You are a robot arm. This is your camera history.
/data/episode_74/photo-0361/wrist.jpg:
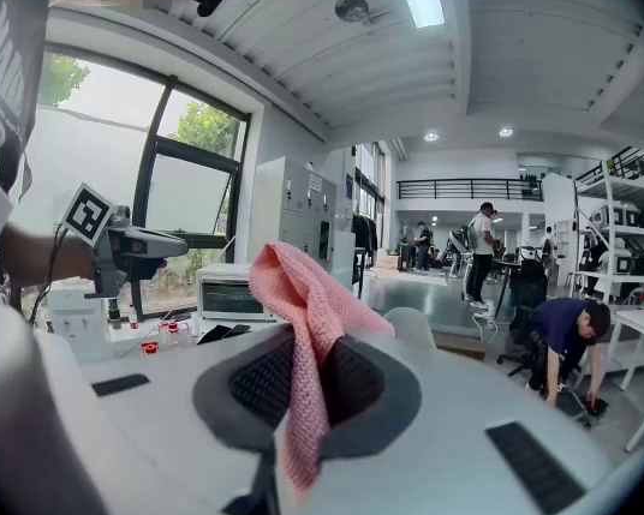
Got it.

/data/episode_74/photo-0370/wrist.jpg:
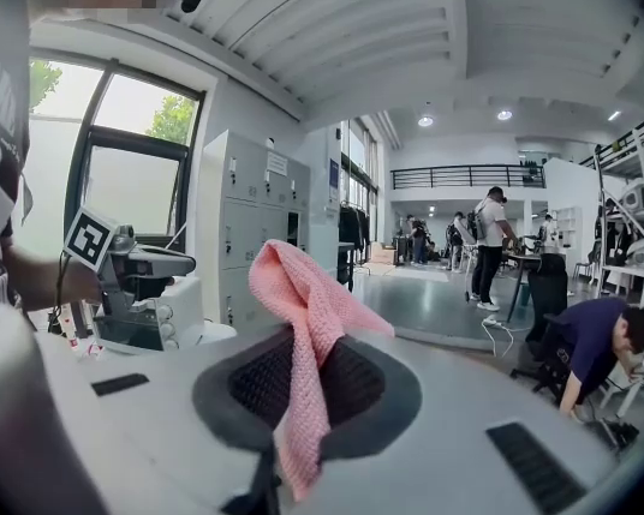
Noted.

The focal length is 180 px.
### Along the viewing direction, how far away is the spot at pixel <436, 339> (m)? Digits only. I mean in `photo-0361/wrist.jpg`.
1.73

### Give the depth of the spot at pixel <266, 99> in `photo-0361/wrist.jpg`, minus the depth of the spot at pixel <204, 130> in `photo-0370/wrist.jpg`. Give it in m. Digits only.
0.37

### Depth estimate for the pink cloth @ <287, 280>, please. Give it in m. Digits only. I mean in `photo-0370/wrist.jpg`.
0.12

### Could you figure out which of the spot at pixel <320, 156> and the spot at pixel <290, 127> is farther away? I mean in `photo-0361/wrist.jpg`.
spot at pixel <320, 156>

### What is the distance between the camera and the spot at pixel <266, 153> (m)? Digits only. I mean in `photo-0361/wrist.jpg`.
1.66

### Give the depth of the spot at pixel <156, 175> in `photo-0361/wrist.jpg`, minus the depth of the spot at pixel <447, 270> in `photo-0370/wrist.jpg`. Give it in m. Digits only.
-3.14

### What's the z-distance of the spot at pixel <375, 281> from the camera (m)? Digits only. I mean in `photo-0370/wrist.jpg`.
3.44

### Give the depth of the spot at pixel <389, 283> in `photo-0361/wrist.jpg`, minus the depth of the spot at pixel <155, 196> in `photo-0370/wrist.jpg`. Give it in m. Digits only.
2.67

